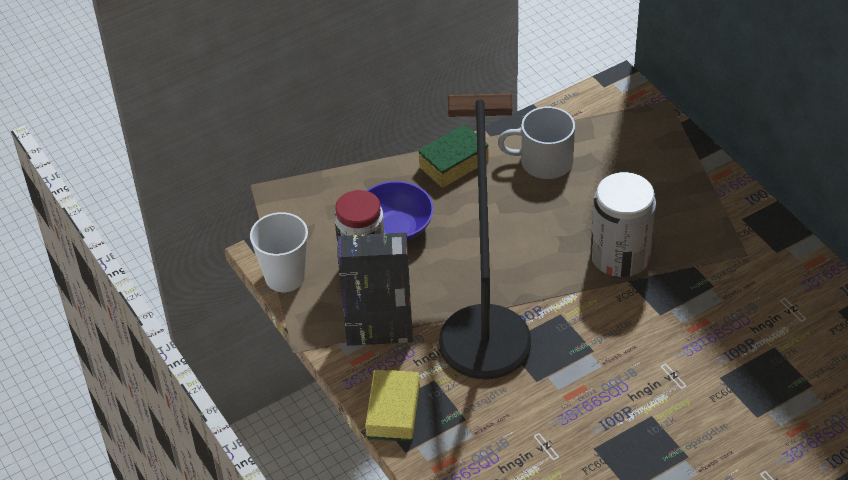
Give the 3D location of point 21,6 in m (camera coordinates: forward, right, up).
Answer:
(4.351, -1.036, 0.601)

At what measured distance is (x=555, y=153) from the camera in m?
2.598

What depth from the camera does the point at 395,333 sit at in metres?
2.413

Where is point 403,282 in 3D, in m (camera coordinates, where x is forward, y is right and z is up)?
(2.330, -0.028, -0.059)

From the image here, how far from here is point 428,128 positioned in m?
3.189

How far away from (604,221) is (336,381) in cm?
44.5

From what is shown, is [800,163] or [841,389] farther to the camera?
[800,163]

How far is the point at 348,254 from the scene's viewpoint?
2290 mm

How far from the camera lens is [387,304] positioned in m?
2.364

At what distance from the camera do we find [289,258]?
243.3 centimetres

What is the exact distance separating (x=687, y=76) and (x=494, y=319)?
577mm

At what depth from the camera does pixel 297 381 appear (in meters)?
3.480

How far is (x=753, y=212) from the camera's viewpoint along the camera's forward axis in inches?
101.54

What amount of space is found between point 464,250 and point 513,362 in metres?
0.238

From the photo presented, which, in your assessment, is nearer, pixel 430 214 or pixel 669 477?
pixel 669 477

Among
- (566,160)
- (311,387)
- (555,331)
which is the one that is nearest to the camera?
(555,331)

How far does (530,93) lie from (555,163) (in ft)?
4.852
